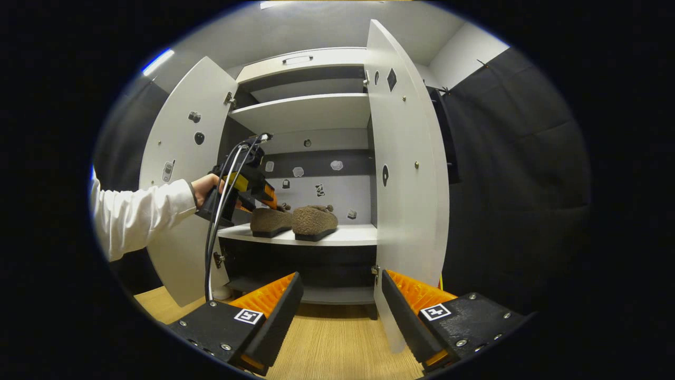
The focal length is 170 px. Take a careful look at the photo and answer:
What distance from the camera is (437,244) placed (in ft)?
0.390

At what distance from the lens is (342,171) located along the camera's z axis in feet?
2.332

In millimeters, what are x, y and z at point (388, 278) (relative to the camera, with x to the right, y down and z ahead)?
(45, 84, 126)

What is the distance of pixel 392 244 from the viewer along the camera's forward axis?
0.247 m

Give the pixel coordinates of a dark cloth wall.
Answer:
(517, 174)

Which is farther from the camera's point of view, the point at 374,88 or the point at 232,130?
the point at 232,130

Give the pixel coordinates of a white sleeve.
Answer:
(132, 216)

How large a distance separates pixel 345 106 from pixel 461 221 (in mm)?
920

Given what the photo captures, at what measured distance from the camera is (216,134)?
38.4 cm

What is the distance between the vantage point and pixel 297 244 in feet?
1.298

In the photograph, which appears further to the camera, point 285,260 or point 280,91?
point 285,260

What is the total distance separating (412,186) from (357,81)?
0.585 meters

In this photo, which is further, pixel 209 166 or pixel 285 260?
pixel 285 260

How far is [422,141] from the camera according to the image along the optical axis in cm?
13.9

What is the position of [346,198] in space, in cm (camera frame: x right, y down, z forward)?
(3.6, 2.3, 71.3)

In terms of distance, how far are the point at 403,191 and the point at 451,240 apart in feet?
3.079

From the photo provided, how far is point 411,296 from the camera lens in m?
0.093

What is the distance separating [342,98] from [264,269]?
717 millimetres

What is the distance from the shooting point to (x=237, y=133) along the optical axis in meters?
0.513
